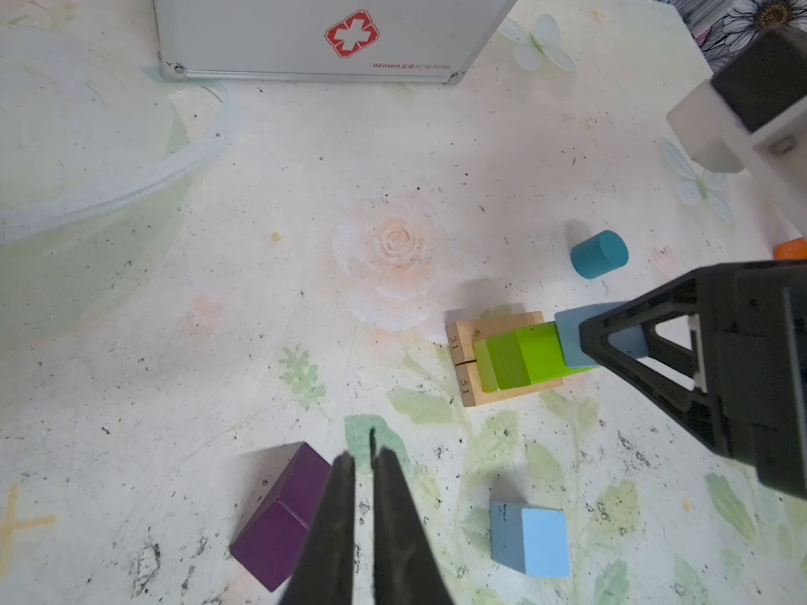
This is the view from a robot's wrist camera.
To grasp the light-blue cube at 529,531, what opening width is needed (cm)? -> 4.1 centimetres
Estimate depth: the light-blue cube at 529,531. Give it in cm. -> 22.9 centimetres
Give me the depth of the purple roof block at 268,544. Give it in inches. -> 7.8 inches
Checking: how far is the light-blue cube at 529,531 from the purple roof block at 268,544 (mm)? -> 140 millimetres
